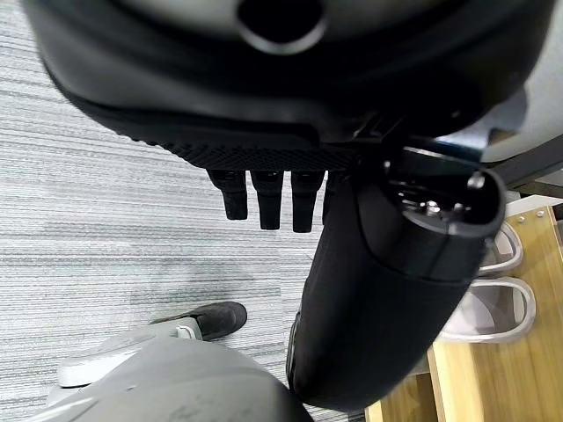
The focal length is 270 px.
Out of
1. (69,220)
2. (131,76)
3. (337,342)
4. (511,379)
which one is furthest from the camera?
(69,220)

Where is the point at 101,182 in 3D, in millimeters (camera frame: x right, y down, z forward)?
(-380, -76, 527)

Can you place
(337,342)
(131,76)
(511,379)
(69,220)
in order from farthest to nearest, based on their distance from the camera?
(69,220), (511,379), (337,342), (131,76)

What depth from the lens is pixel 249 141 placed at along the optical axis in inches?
2.52

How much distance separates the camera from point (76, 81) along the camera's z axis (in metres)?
0.051

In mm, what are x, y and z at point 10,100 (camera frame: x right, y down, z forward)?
(-540, -229, 496)

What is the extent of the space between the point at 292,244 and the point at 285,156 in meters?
0.561

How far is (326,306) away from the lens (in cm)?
6.9

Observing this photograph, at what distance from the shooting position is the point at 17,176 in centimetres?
48.4

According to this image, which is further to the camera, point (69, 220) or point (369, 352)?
point (69, 220)

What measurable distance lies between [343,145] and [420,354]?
56mm

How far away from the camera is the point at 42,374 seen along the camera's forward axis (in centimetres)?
45.1

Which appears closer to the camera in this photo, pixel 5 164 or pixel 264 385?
pixel 264 385

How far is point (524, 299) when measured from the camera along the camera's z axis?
0.367 metres

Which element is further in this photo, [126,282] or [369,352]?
[126,282]

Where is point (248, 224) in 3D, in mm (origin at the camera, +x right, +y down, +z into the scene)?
(-104, 8, 603)

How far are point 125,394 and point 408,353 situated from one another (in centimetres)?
9.9

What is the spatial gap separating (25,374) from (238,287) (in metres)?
0.382

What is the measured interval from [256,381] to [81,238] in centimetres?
56.6

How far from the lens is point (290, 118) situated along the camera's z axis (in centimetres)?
5.6

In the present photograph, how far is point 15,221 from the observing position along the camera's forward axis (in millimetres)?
473

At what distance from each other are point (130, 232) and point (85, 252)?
3.22 inches

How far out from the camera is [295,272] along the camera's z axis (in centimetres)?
61.7
